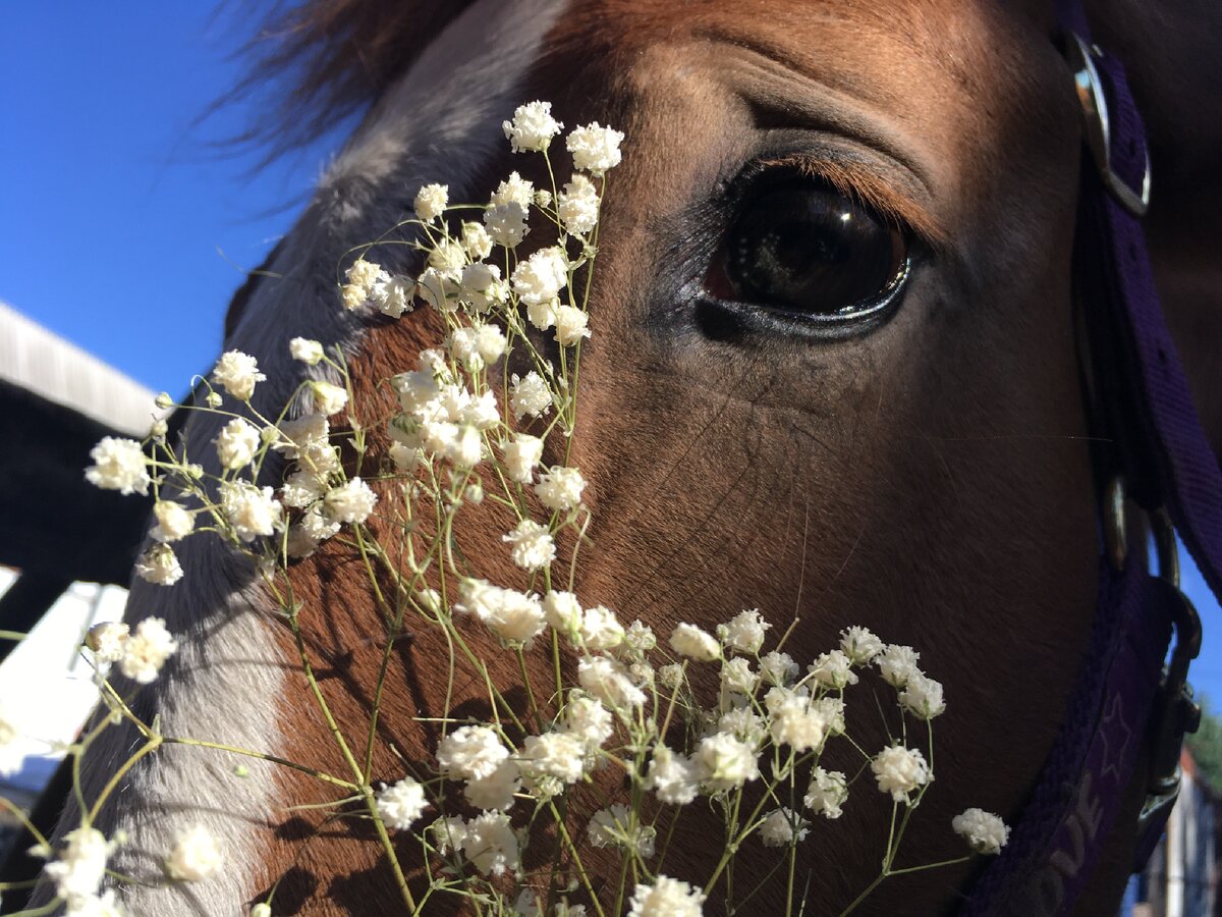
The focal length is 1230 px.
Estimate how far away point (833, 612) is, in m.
0.24
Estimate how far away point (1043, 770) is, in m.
0.25
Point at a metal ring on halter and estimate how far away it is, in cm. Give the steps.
Location: (1102, 127)
Opposite edges: (1068, 35), (1136, 215)
Size in pixels = √((1136 - 1068)² + (215 - 35)²) = 192 px
Actual size ≈ 4.4 cm
Depth = focal length · actual size / size in pixels = 1230 · 4.4 / 192 = 28.2 cm
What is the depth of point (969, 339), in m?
0.26
